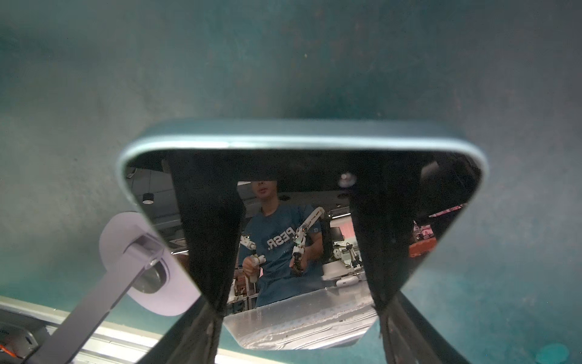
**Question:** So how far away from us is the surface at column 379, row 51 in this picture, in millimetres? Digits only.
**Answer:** 84

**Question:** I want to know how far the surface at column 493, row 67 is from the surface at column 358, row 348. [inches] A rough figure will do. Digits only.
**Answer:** 5

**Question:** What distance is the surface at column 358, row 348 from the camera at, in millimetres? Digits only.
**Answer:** 79

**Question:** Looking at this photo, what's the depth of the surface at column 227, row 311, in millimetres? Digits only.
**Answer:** 80

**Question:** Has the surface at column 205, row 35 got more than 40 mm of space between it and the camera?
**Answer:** Yep.

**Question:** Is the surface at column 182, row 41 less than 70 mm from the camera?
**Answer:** Nope.

